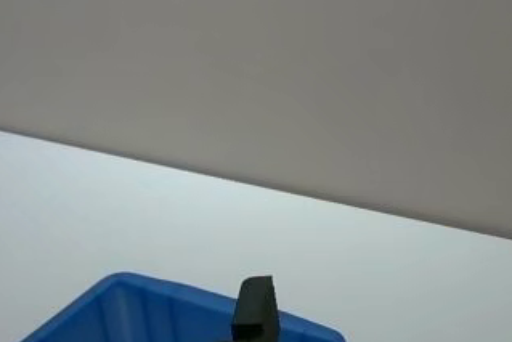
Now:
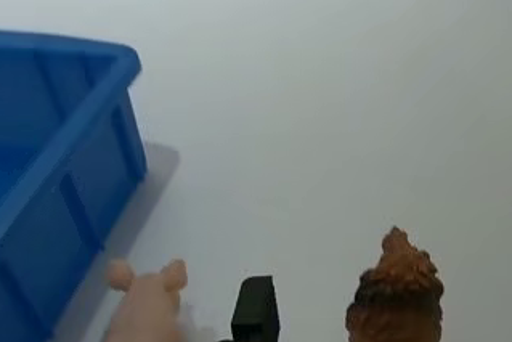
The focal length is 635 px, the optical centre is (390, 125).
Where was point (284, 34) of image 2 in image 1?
[453, 310]
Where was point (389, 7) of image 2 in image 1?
out of view
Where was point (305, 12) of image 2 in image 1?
[472, 289]
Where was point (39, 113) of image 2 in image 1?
out of view
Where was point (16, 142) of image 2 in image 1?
out of view
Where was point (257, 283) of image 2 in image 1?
on the gripper
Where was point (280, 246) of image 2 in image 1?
out of view
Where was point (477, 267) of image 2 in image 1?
out of view
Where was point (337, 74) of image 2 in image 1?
out of view
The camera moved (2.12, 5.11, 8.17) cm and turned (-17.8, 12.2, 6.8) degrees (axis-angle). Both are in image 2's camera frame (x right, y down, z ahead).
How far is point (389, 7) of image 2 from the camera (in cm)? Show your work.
Same point in image 1: out of view, so can't triangulate
Depth by eye ≈ 48.0 cm
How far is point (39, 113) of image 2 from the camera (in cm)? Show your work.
Same point in image 1: out of view, so can't triangulate
Depth by eye ≈ 33.0 cm
